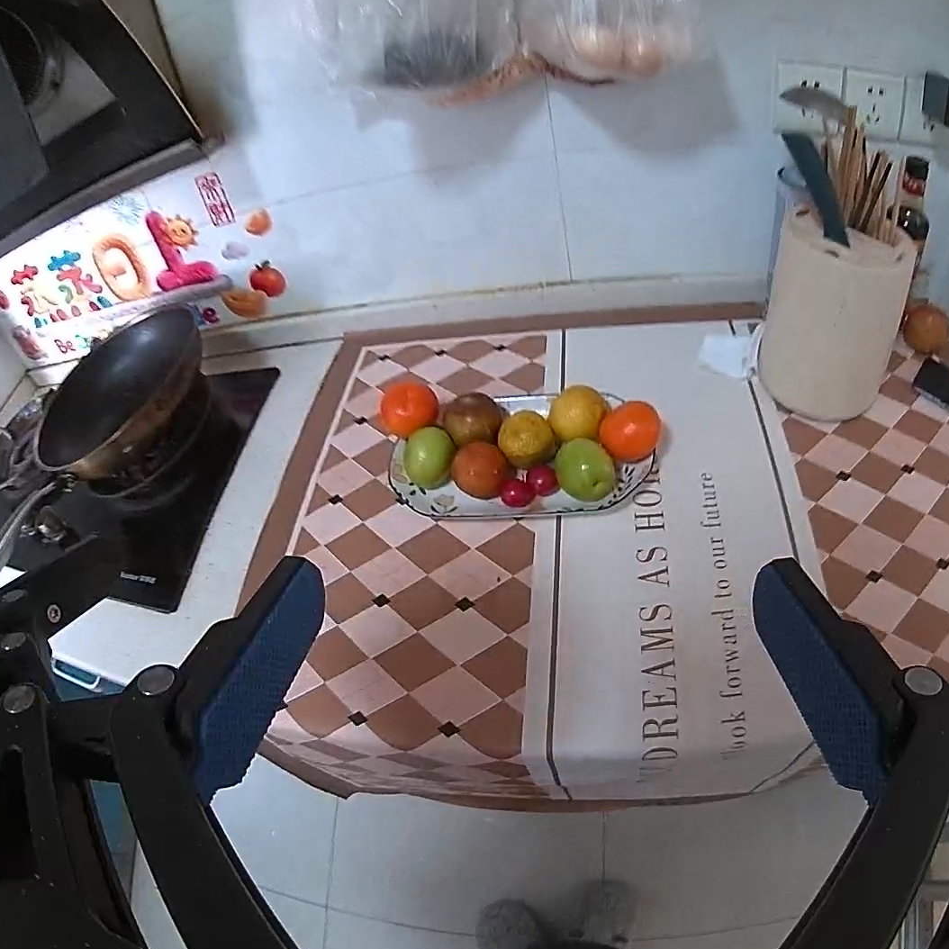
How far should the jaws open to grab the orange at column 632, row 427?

About 6.1 cm across.

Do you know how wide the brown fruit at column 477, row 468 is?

5.5 cm

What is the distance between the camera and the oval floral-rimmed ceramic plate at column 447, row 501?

About 56.1 cm from the camera.

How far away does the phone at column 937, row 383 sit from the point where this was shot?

Looks like 57.4 cm.

